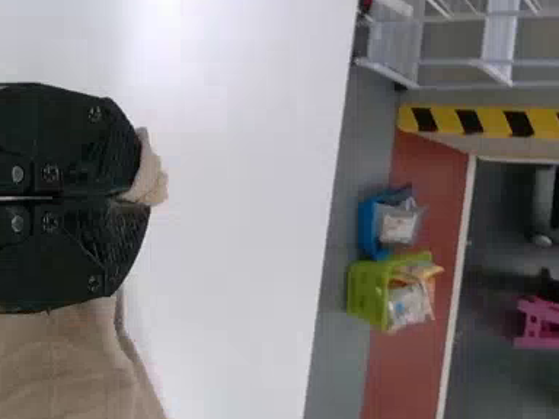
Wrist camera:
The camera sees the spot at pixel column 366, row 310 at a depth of 207 cm.
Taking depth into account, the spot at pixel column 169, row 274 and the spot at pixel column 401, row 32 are 185 cm apart.
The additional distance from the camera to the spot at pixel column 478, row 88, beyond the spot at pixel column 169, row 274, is 162 cm.
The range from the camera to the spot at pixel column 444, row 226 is 278 cm.
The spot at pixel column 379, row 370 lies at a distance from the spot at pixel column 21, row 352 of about 222 cm.
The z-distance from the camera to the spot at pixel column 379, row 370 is 241 cm.
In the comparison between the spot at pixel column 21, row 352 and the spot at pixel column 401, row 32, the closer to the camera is the spot at pixel column 21, row 352.
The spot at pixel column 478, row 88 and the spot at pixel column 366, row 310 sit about 92 cm from each other.
